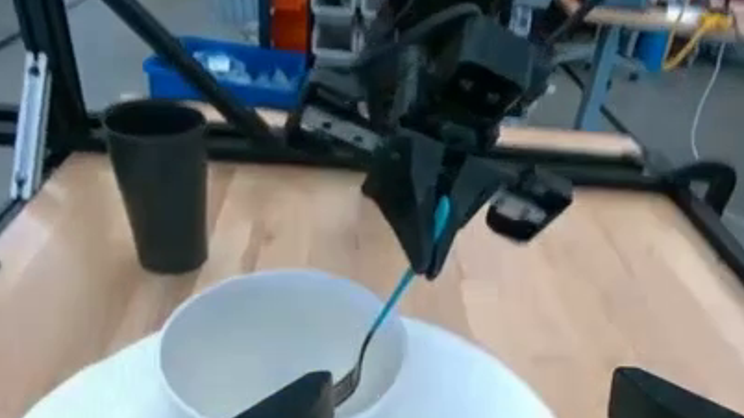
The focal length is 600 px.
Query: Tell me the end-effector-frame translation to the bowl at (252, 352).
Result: Left: 12.4 centimetres; down: 13.7 centimetres; forward: 29.0 centimetres.
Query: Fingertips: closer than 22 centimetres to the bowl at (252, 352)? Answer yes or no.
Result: no
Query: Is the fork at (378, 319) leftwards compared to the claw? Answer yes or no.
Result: yes
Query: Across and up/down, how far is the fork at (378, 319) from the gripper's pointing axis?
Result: Left: 3.2 centimetres; down: 10.5 centimetres.
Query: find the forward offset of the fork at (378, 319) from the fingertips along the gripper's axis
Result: Approximately 27.6 centimetres.
